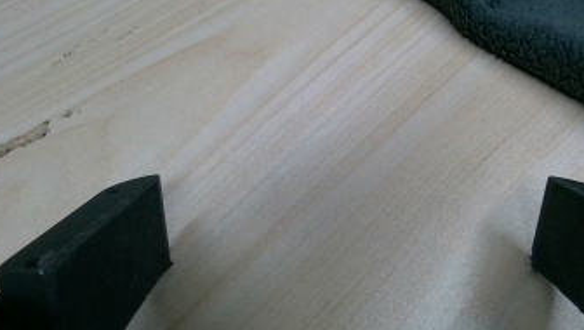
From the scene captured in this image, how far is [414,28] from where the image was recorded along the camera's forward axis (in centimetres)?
13.1

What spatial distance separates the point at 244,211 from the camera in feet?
0.345

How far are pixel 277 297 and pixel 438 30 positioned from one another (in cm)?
10.5

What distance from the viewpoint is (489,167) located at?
0.348ft

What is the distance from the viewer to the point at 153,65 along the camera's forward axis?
130 millimetres

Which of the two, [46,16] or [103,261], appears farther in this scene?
[46,16]

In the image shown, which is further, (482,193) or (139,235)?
(482,193)

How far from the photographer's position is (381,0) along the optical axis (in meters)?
0.138

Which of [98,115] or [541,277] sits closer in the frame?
[541,277]

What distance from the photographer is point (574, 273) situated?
0.072m

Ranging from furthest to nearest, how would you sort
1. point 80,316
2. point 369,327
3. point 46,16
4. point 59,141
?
point 46,16 → point 59,141 → point 369,327 → point 80,316

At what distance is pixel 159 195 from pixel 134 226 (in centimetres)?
1.0

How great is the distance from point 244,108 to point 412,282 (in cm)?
7.1

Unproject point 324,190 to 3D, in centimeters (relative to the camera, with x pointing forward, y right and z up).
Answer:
(10.6, 0.9, -0.7)

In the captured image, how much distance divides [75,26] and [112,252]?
107 mm

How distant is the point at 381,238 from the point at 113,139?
0.085 m

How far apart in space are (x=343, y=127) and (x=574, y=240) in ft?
0.214

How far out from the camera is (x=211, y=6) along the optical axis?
0.141 meters

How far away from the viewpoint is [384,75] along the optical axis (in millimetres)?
123

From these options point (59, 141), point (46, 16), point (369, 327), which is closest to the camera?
point (369, 327)

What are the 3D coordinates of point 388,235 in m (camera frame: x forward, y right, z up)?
(0.099, 0.026, -0.019)

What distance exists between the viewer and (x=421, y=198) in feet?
0.339

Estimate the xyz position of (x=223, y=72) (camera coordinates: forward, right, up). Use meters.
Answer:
(0.127, -0.023, 0.031)
